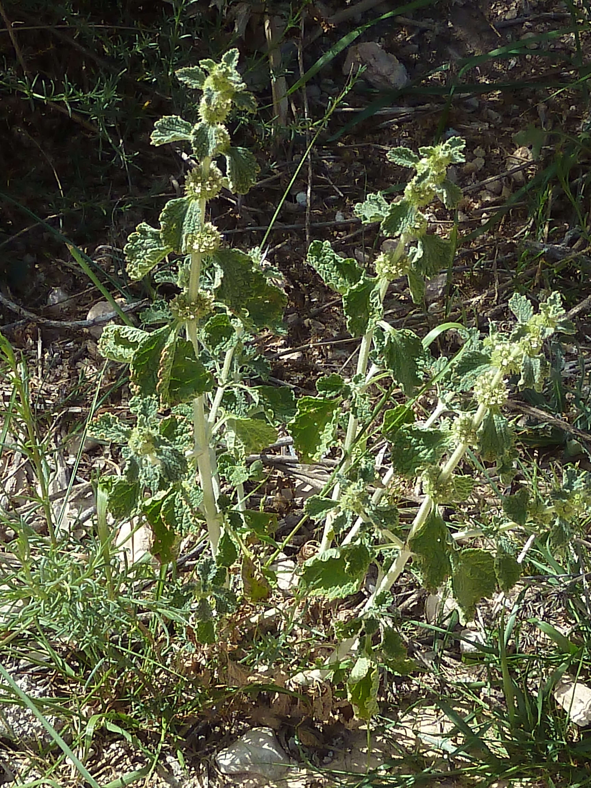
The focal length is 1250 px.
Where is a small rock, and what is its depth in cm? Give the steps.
Location: (255, 756)
Opposite edges: (215, 756), (287, 756)
Span in pixels = 287 - 215 = 72 px
Actual span ≈ 5.1 cm
Distance from the camera = focal length · actual span / span in pixels = 1250 · 5.1 / 72 = 88.5 cm
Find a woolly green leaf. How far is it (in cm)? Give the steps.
Location: (248, 290)
Opposite edges: (217, 250), (276, 327)
Span in pixels = √((276 - 217)² + (327 - 250)²) = 97 px
Actual span ≈ 5.5 cm
Distance from the camera = focal length · actual span / span in pixels = 1250 · 5.5 / 97 = 70.9 cm
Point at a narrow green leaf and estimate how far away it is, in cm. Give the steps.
Location: (432, 551)
Opposite edges: (431, 511), (433, 589)
Span in pixels = √((433 - 431)² + (589 - 511)²) = 78 px
Actual span ≈ 4.7 cm
Distance from the camera = focal length · actual span / span in pixels = 1250 · 4.7 / 78 = 75.3 cm
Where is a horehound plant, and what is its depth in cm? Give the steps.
Location: (197, 352)
Opposite edges: (202, 631), (206, 64)
Span in pixels = √((206 - 202)² + (631 - 64)²) = 567 px
Actual span ≈ 34.5 cm
Distance from the camera = focal length · actual span / span in pixels = 1250 · 34.5 / 567 = 76.1 cm
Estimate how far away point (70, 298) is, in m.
1.191
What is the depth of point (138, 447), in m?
0.751
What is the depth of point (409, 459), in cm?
73.5
